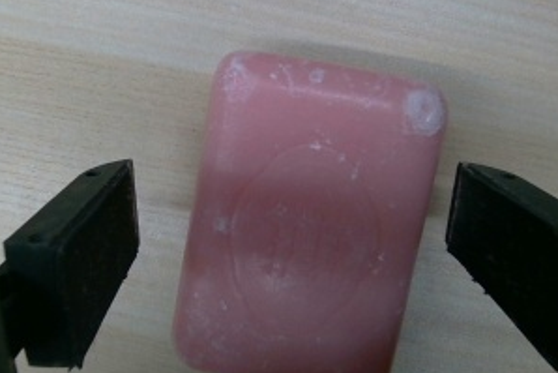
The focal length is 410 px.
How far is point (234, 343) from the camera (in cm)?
9.2
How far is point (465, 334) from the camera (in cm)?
11.8
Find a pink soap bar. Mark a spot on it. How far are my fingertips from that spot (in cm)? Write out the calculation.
Where the fingertips would meet: pixel (287, 188), depth ~ 11.2 cm
Pink soap bar: pixel (324, 143), depth ~ 8.6 cm
Ahead = object depth - fingertip depth = 8.6 - 11.2 = -2.6 cm
Right of the fingertips ~ 0.6 cm
Down from the fingertips ~ -1.1 cm
Distance = sqrt(ahead**2 + right**2 + down**2) = sqrt((-2.6)**2 + 0.6**2 + (-1.1)**2) = 2.9 cm
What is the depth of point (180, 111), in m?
0.118
